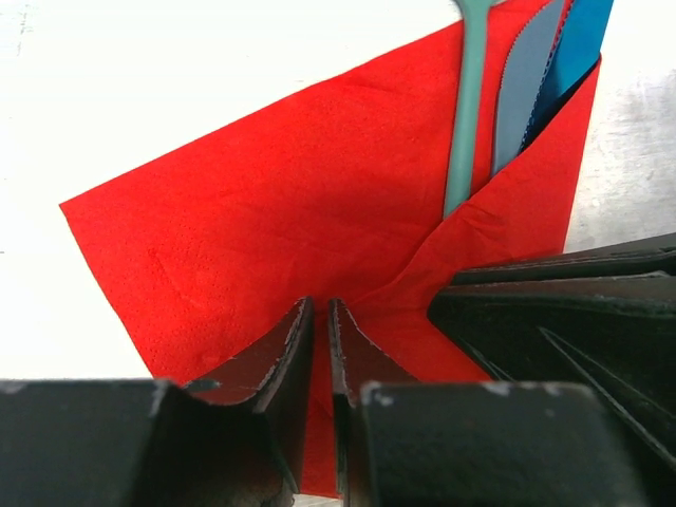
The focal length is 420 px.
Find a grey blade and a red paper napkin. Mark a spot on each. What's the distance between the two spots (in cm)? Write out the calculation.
Grey blade: pixel (531, 50), depth: about 15.0 cm
Red paper napkin: pixel (313, 195), depth: about 14.7 cm
Gap across the image: about 9.6 cm
Depth gap = 15.0 - 14.7 = 0.3 cm
Straight-line distance = sqrt(gap across the image^2 + depth gap^2) = sqrt(9.6^2 + 0.3^2) = 9.6 cm
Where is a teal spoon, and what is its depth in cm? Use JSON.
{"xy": [456, 171], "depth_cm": 15.0}
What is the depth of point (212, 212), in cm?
14.2
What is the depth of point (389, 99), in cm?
14.7
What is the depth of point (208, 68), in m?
0.139
